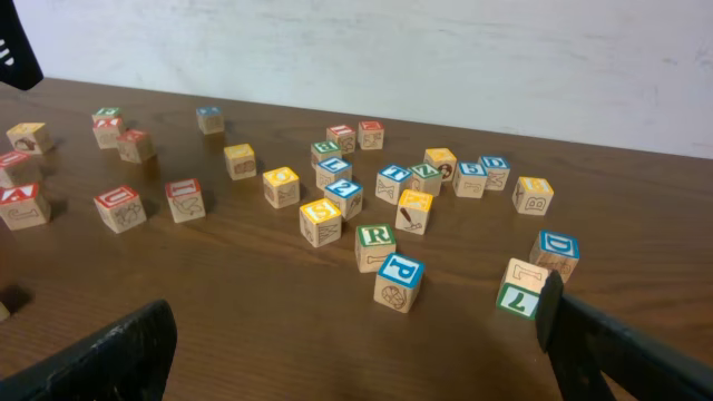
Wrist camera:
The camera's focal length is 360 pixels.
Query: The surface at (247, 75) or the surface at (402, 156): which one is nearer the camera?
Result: the surface at (402, 156)
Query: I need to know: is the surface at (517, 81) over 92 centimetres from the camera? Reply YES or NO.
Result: NO
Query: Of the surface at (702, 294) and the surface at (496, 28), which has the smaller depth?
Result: the surface at (702, 294)
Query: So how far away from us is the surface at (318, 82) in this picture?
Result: 59.8 centimetres
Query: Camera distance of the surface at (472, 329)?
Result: 27.6 centimetres
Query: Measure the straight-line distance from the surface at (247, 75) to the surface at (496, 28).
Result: 39.7 centimetres
